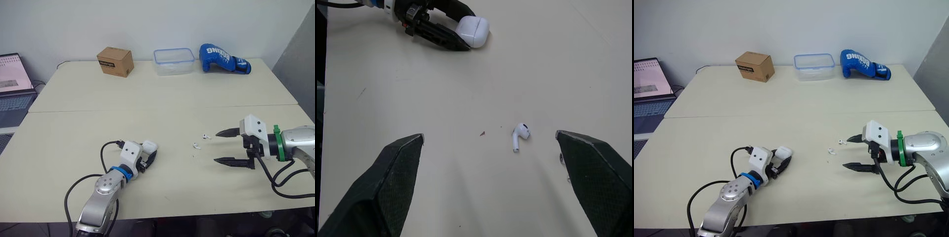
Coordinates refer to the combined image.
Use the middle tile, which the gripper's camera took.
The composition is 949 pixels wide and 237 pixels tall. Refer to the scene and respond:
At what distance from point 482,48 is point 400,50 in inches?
4.55

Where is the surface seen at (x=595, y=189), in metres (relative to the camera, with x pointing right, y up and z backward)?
(0.045, -0.026, -0.071)

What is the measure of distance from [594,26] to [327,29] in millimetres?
416

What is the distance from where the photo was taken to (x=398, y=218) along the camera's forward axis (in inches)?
2.71

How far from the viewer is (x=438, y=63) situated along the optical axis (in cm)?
25.8

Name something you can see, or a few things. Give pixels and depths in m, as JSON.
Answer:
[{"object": "earbud", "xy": [520, 129], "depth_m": 0.202}]

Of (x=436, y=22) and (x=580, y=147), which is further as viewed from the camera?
(x=436, y=22)

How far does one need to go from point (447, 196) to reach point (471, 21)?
0.760 feet

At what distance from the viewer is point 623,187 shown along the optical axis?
0.059m

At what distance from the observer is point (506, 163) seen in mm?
192

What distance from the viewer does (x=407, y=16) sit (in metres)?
0.248

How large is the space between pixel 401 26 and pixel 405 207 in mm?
295

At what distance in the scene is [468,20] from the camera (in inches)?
10.72

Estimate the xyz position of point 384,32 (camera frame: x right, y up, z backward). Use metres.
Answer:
(-0.136, 0.130, -0.287)

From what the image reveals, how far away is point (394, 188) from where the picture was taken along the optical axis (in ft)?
0.219

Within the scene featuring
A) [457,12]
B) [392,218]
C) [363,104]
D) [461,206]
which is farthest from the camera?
[457,12]

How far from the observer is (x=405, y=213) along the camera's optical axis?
0.252ft

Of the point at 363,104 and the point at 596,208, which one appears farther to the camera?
the point at 363,104
